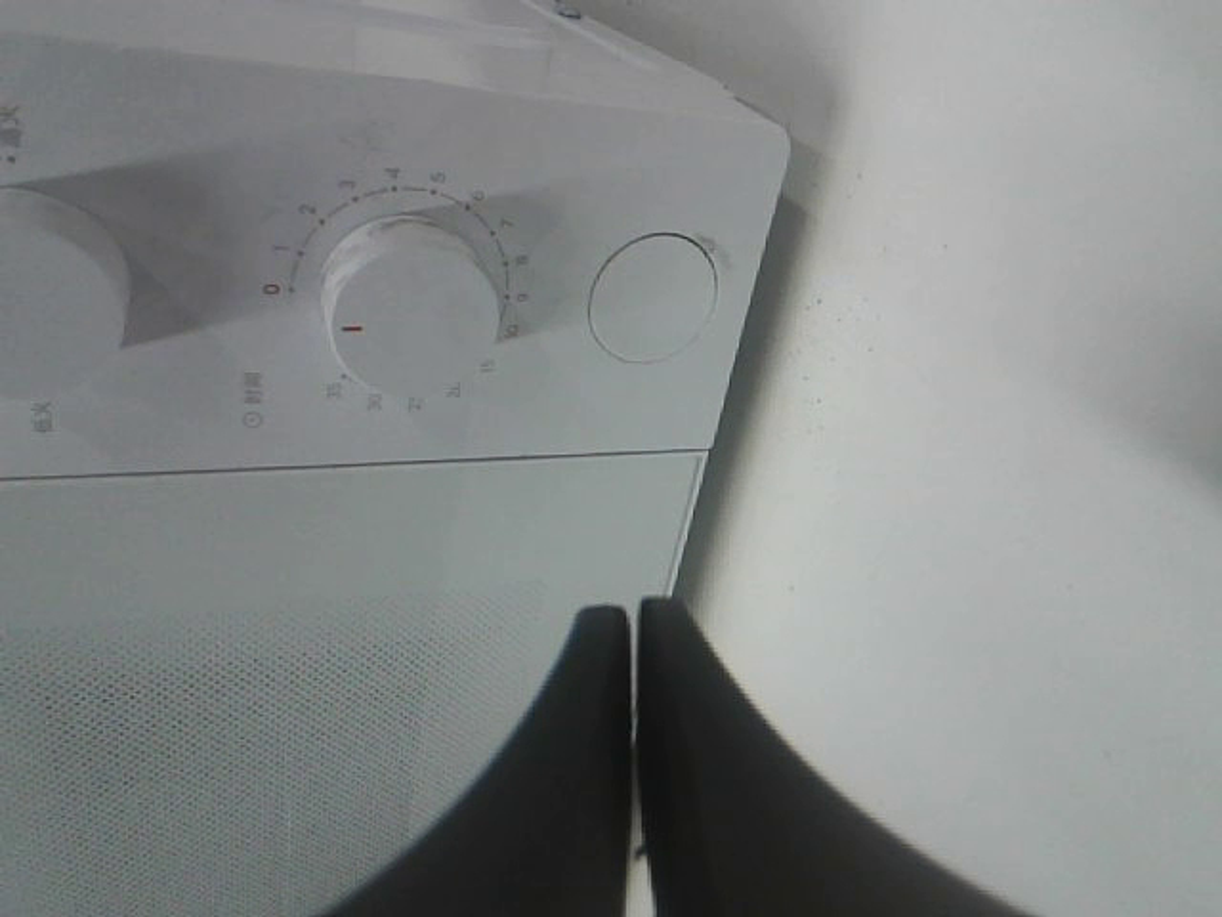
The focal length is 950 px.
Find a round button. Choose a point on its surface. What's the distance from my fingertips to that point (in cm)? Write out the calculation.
Where the fingertips would meet: pixel (612, 673), depth ~ 12.0 cm
Round button: pixel (650, 298), depth ~ 23.5 cm
Forward = object depth - fingertip depth = 23.5 - 12.0 = 11.5 cm
Right of the fingertips ~ 0.9 cm
Down from the fingertips ~ -6.2 cm
Distance = sqrt(forward**2 + right**2 + down**2) = sqrt(11.5**2 + 0.9**2 + (-6.2)**2) = 13.1 cm
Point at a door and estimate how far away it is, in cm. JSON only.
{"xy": [289, 633], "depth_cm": 24.2}
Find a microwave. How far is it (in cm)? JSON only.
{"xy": [231, 575], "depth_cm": 22.9}
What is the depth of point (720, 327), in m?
0.246
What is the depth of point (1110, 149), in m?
0.162
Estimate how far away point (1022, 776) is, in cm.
17.3
